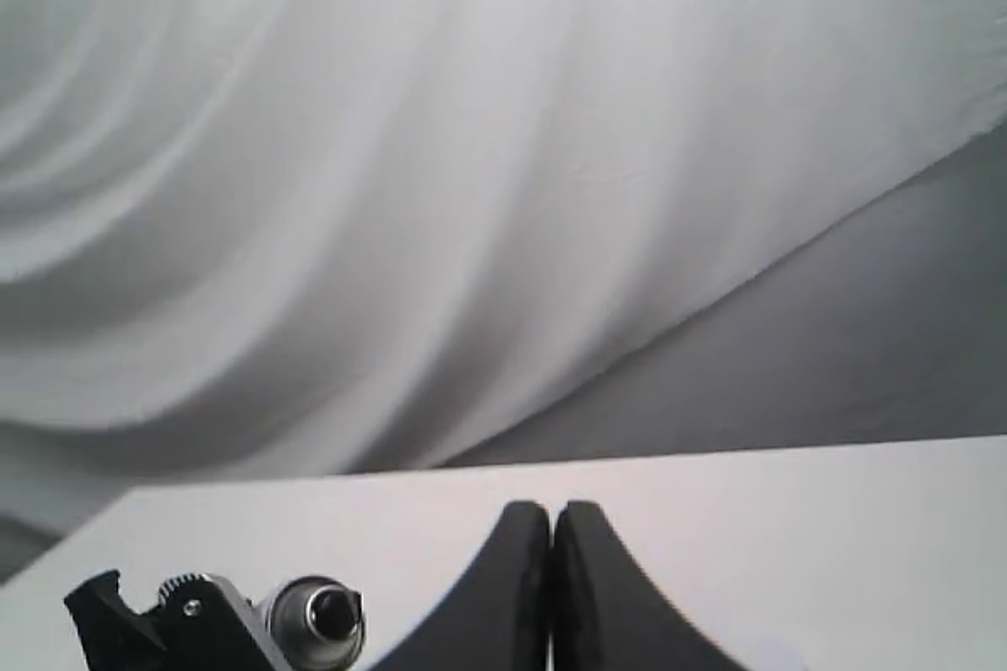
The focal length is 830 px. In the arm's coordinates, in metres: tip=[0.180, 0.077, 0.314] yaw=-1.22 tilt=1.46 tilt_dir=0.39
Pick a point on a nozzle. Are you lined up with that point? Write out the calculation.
Nozzle: pixel (333, 617)
Spot straight below the gripper: below the image
Gap right in the image ≈ -0.178 m
Gap up in the image ≈ 0.245 m
Image right, in the arm's axes = (cos(yaw), sin(yaw)) = (cos(-1.22), sin(-1.22)) = (0.344, -0.939)
Image up, in the arm's axes = (-sin(yaw), cos(yaw)) = (0.939, 0.344)
Move = gap right × image right + gap up × image up = -0.178 × (0.344, -0.939) + 0.245 × (0.939, 0.344) = (0.169, 0.251) m
Target = tip + move = (0.180, 0.077) + (0.169, 0.251) = (0.349, 0.328) m
Distance to move = √(0.169² + 0.251²) = 0.303 m
Lined up (within 0.02 m)? 0.303 ≥ 0.02, so no
